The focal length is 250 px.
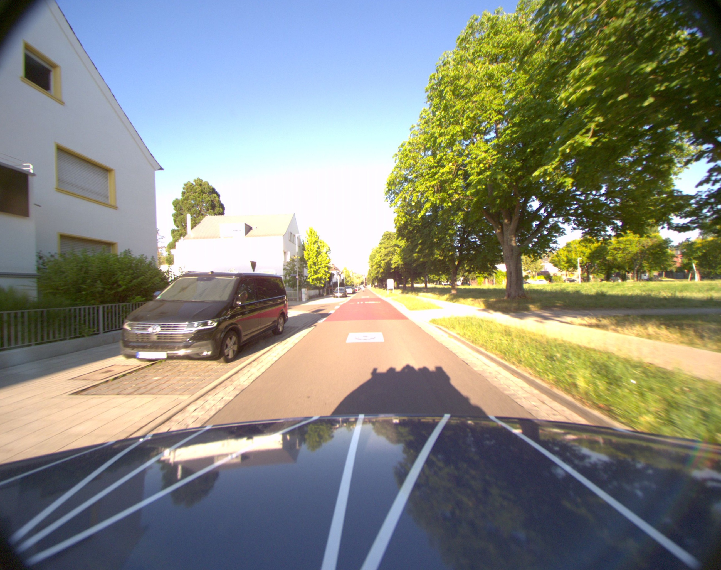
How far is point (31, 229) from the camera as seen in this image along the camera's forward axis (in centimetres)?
688

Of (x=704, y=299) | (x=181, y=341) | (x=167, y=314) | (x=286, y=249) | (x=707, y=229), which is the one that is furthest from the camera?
(x=286, y=249)

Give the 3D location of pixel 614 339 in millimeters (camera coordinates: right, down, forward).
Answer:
(6477, 1320, 6505)

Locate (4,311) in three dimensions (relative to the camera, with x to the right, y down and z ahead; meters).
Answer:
(-7.04, 0.45, 4.98)

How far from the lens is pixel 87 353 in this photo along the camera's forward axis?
6.29 meters

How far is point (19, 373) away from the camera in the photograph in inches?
198

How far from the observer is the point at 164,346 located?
435 cm

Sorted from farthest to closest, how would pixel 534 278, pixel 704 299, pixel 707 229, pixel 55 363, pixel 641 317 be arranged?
pixel 534 278, pixel 704 299, pixel 641 317, pixel 707 229, pixel 55 363

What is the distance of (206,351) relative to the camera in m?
4.61

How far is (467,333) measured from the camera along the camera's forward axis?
328 inches

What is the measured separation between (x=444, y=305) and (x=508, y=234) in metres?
7.16

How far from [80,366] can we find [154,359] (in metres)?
2.87

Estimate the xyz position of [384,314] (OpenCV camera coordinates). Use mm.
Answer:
(1370, 1598, 15279)

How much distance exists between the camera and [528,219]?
15018 mm

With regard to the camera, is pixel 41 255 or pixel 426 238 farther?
pixel 426 238

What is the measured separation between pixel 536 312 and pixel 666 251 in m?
43.8

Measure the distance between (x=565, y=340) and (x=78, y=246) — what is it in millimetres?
16001

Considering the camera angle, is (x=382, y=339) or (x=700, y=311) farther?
(x=700, y=311)

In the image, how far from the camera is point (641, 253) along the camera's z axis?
117 feet

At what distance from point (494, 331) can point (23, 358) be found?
458 inches

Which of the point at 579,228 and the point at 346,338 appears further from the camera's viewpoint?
the point at 579,228

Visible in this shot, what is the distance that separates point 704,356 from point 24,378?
13.1 metres

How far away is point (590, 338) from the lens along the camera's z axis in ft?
23.3
